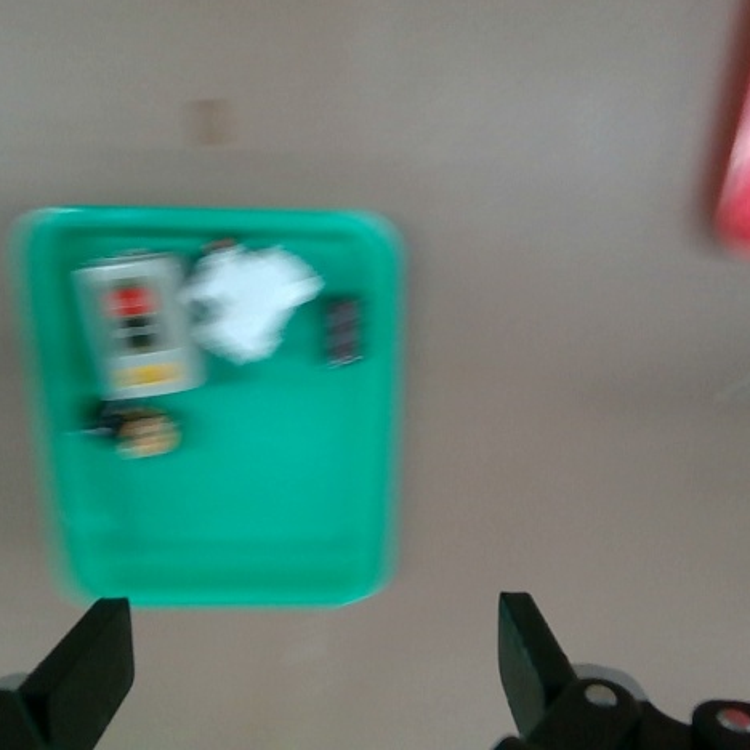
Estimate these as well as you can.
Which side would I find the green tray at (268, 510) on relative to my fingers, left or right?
Left, judging by the image.
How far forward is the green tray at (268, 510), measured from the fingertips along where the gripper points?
Looks like 14.4 inches.
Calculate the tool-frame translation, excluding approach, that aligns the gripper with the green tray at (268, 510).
Go 2.7 inches left and 3.5 inches down.
